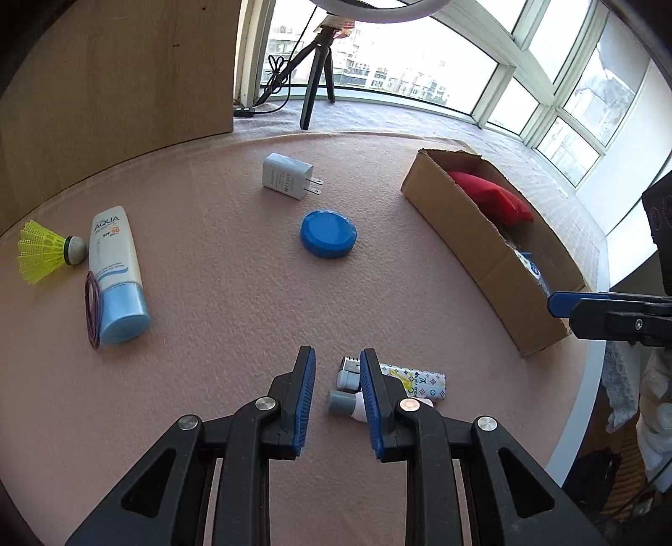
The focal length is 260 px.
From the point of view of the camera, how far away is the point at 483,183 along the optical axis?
265 mm

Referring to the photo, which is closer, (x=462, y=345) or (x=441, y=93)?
(x=462, y=345)

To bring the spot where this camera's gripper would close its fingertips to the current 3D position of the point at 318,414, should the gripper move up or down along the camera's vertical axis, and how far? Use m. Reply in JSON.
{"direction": "down", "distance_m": 0.048}

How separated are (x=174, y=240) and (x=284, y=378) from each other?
17.7 cm

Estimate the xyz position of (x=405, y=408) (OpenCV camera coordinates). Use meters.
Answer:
(0.022, 0.040, 0.076)

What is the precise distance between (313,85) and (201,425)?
0.442 meters

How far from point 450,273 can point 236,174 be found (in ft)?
0.843

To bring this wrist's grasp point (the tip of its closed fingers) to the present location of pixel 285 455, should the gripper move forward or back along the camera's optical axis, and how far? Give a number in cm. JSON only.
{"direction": "back", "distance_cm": 6.8}

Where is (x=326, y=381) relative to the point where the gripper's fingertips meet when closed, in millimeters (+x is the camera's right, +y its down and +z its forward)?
(-7, 29, 35)

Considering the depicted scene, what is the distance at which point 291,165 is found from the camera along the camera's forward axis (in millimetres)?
228

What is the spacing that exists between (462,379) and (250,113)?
47.5cm

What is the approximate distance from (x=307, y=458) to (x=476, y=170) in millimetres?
431

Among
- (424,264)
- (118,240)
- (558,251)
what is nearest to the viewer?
(118,240)

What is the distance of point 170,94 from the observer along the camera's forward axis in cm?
21.3

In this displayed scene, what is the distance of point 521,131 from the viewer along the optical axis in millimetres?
1056

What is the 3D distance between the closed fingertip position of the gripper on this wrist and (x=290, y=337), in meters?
0.056

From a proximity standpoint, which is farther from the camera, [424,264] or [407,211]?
[407,211]

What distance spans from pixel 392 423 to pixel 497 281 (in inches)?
8.40

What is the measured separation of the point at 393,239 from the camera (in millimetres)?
256

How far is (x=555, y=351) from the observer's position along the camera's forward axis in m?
0.235

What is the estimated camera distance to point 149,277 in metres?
0.169

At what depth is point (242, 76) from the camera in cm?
32.2

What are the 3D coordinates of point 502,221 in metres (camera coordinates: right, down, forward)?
(0.213, -0.084, 0.279)

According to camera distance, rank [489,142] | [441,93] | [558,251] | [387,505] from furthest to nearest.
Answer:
[489,142]
[441,93]
[558,251]
[387,505]

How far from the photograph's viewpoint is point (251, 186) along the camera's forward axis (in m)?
0.249

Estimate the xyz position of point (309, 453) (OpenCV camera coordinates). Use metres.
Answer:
(-0.018, 0.104, 0.137)
